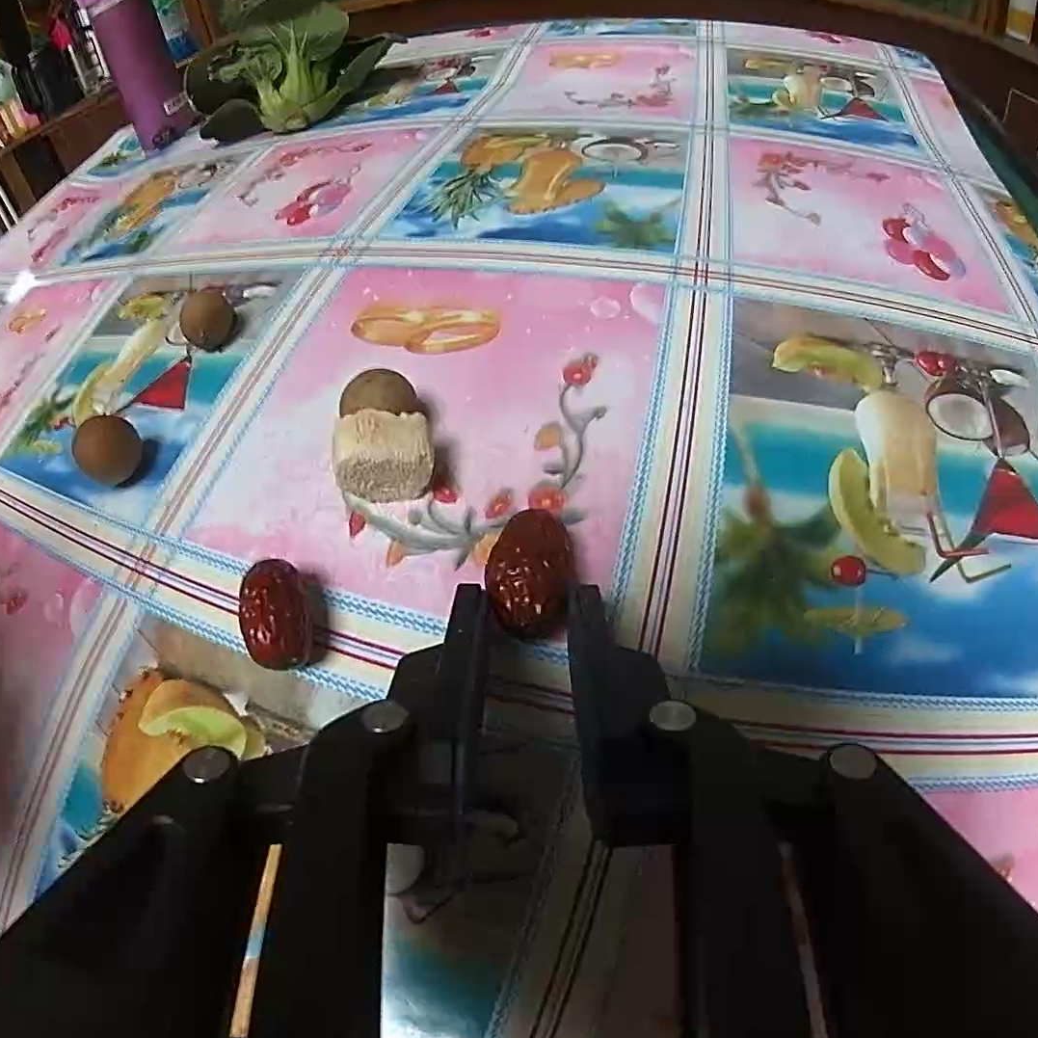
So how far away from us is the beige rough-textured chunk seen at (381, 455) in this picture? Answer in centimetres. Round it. 14 centimetres
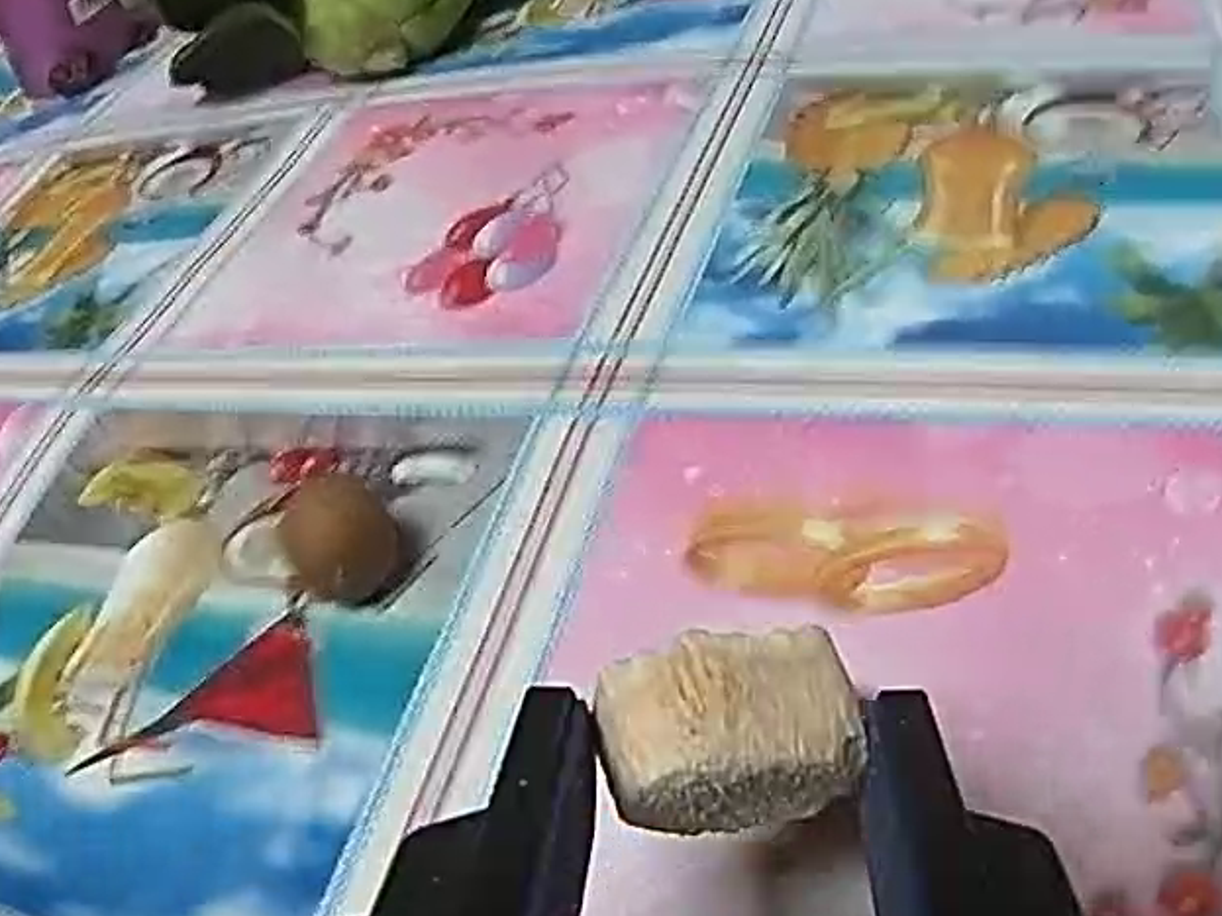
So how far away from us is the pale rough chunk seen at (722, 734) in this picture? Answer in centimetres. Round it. 11 centimetres
